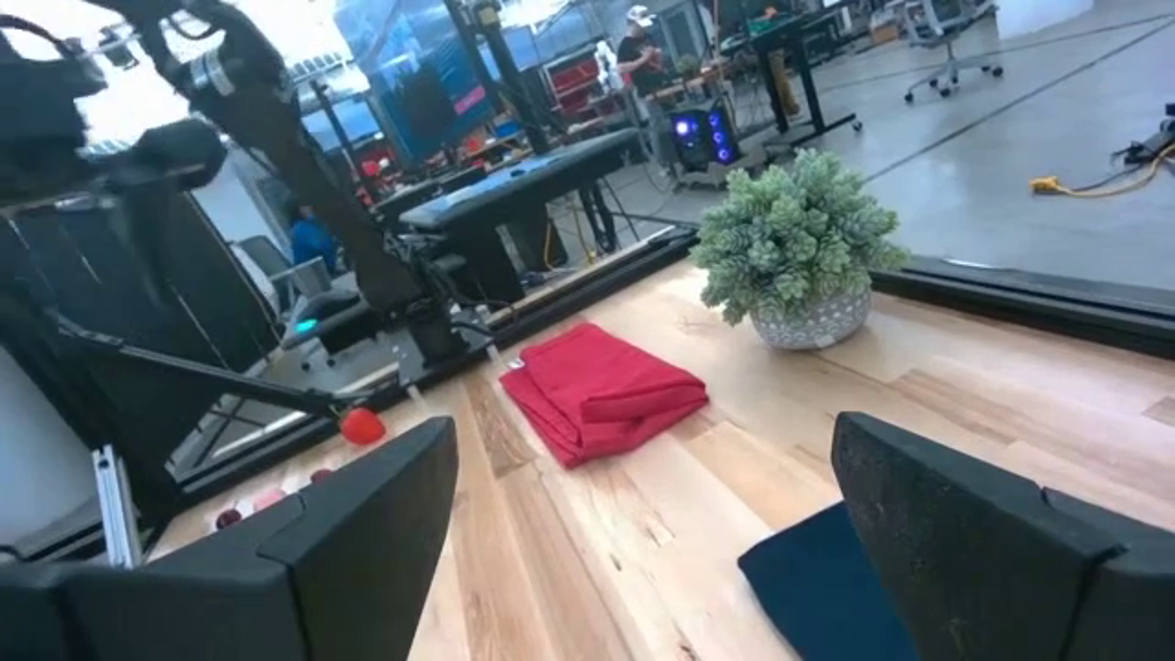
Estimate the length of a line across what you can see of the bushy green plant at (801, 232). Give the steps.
Physical size ~ 13.2 cm
Edges: (697, 264), (882, 208)
Apparent size = sqrt((882 - 697)**2 + (264 - 208)**2) = 193 px
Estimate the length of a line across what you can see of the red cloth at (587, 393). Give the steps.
Physical size ~ 12.3 cm
Edges: (534, 428), (648, 355)
Apparent size = sqrt((648 - 534)**2 + (428 - 355)**2) = 135 px
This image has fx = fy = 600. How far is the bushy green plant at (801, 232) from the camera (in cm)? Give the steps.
Distance = focal length * physical size / apparent size = 600 * 13.2 / 193 = 41.0 cm
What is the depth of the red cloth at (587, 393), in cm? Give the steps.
Distance = focal length * physical size / apparent size = 600 * 12.3 / 135 = 54.7 cm
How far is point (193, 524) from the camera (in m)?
0.65
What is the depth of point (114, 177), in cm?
34.5
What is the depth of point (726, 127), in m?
3.94
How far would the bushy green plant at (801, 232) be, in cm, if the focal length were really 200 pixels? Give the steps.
Distance = focal length * physical size / apparent size = 200 * 13.2 / 193 = 13.7 cm
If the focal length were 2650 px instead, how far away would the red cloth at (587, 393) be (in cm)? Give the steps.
Distance = focal length * physical size / apparent size = 2650 * 12.3 / 135 = 241.4 cm
